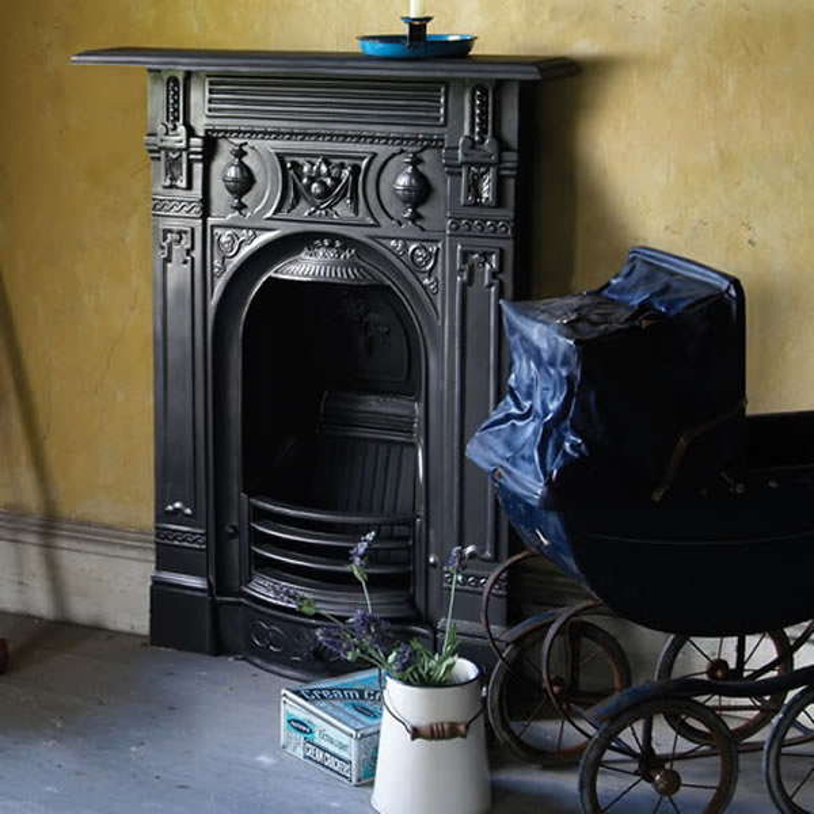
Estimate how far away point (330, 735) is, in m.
3.529
